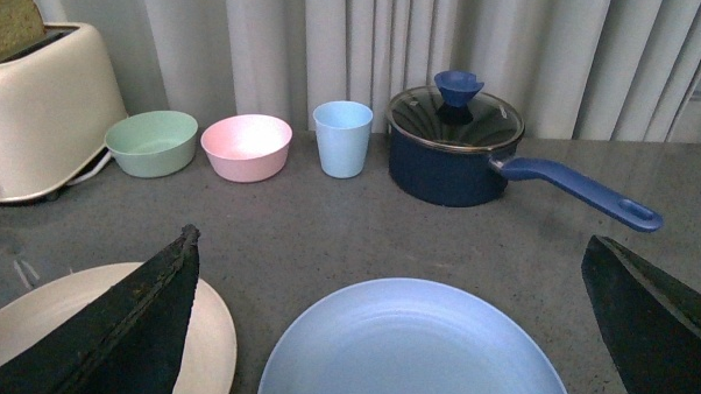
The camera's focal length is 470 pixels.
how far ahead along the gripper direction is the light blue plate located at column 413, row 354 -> 0.167 m.
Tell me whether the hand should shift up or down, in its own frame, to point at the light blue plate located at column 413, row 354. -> Down.
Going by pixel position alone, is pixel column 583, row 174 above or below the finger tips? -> Above.
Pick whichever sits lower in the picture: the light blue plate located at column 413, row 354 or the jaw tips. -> The light blue plate located at column 413, row 354.
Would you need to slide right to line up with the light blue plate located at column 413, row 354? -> Yes.
